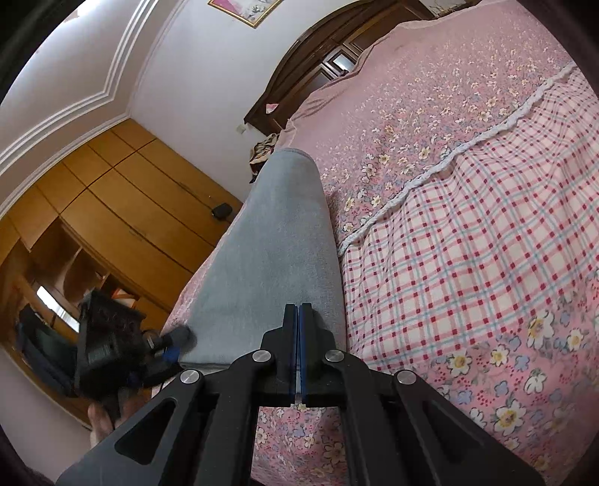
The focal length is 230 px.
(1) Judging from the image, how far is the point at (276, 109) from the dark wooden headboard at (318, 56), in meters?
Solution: 0.71 m.
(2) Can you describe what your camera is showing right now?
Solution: I see a tilted view of a bedroom, with my black gripper in front of a piece of grey fabric at the side of a bed with pink floral and checked bedding.
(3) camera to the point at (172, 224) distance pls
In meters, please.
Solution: 2.10 m.
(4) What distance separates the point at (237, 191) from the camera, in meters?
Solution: 2.86 m.
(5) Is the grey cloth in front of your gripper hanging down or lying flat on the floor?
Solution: It is hanging down over the side of the bed.
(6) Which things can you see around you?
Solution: I can see a bed with patterned bedding, a grey cloth, a wooden headboard, wooden cabinets, part of a framed picture and a black device near a hand.
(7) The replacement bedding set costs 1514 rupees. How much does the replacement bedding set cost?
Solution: 1514 rupees.
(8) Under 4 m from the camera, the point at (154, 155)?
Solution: Yes.
